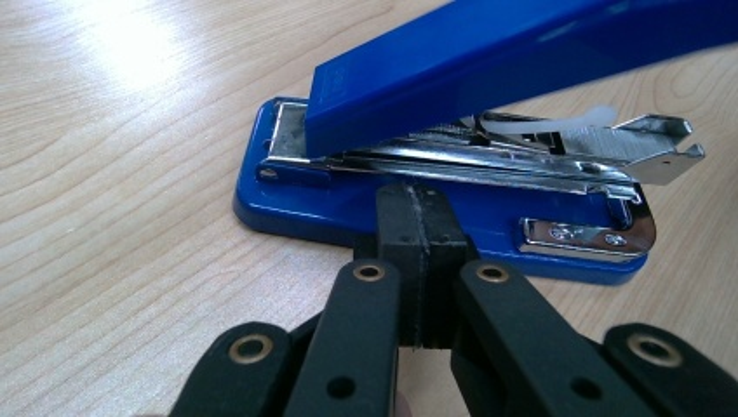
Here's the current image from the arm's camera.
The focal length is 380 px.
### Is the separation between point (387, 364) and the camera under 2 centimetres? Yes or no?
no

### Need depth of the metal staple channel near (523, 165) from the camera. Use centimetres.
The distance from the camera to the metal staple channel near (523, 165) is 10.9 centimetres.

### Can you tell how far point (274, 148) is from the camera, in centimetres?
The camera is separated from point (274, 148) by 10.8 centimetres.

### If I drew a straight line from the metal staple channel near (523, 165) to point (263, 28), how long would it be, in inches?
The straight-line distance between the metal staple channel near (523, 165) and point (263, 28) is 5.0 inches.

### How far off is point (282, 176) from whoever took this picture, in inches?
The camera sees point (282, 176) at a depth of 4.3 inches.

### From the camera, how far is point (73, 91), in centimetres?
From the viewpoint of this photo, point (73, 91) is 13.2 centimetres away.

